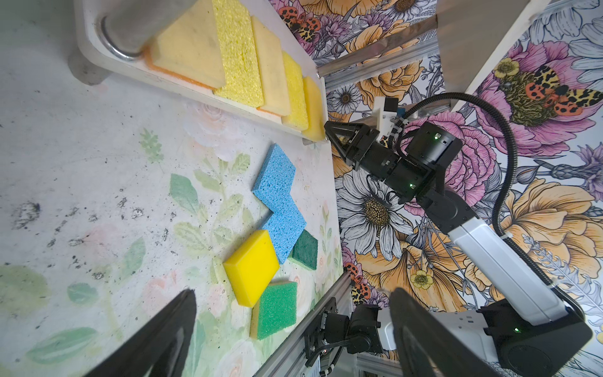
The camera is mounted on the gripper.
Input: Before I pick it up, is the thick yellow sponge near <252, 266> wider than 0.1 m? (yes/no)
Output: no
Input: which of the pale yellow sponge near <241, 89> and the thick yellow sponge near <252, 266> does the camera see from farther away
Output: the thick yellow sponge
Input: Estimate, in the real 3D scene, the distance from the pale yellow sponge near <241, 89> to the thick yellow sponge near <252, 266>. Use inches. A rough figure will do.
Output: 9 in
